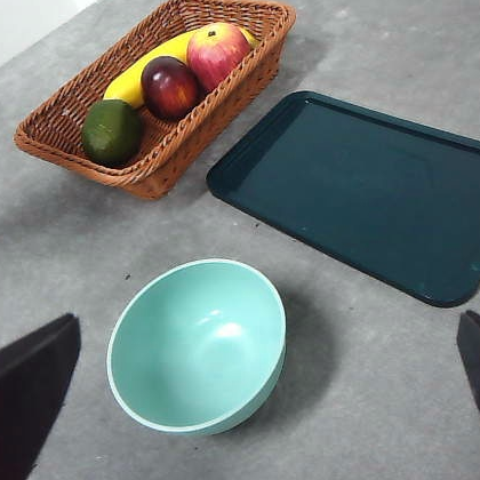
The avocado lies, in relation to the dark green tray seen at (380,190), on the left side of it in the image.
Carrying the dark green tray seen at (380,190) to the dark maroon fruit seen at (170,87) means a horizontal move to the left in the frame.
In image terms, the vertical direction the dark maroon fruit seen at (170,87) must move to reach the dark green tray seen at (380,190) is down.
